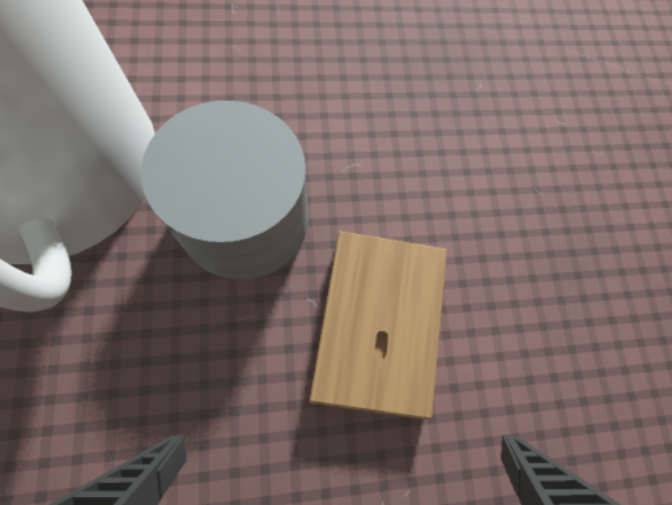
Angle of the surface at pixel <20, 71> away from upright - 0°
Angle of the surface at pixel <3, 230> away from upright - 0°
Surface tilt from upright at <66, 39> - 0°
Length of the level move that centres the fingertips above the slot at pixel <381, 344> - 4 cm
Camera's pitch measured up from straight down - 20°
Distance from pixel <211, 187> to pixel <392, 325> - 8 cm
